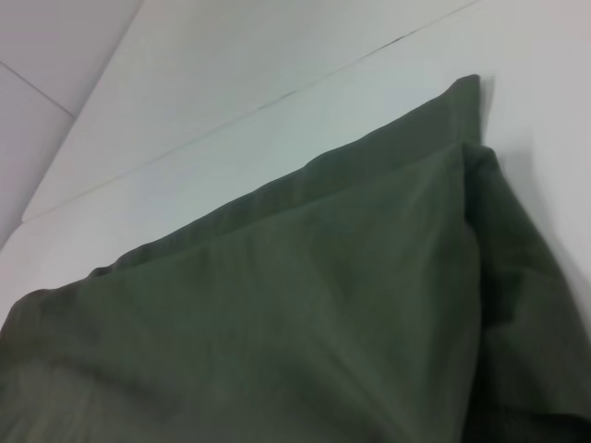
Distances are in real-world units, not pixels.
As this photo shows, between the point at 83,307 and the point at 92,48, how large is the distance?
29.32 inches

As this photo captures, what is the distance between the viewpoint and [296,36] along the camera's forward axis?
1.846ft

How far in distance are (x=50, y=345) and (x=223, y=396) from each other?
0.26 metres

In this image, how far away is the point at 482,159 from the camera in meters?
0.29

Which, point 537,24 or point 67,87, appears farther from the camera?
point 67,87

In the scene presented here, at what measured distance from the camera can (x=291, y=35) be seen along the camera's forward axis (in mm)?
572

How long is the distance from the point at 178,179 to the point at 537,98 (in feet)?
1.19

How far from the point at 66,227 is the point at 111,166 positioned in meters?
0.10

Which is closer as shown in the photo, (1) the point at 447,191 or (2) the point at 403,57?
(1) the point at 447,191

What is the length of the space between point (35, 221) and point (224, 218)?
20.19 inches

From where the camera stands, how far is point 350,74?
44.8 cm

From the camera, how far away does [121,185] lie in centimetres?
67.2

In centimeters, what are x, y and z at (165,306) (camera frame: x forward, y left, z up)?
(42.9, 10.3, -6.3)

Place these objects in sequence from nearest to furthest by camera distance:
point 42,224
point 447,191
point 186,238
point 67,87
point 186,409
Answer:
point 447,191, point 186,409, point 186,238, point 42,224, point 67,87

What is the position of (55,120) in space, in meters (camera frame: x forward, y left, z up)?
(1.019, 0.441, 0.188)

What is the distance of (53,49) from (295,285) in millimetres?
909

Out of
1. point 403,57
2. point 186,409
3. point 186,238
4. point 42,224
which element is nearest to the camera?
point 186,409

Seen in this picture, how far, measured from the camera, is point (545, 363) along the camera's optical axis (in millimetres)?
216

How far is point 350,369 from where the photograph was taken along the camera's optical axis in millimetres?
268

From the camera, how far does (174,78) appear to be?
2.495ft

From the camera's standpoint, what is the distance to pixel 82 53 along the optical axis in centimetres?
107.8

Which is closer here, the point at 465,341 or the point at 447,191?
the point at 465,341

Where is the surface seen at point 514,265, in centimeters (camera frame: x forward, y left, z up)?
(24.9, -9.5, -1.8)
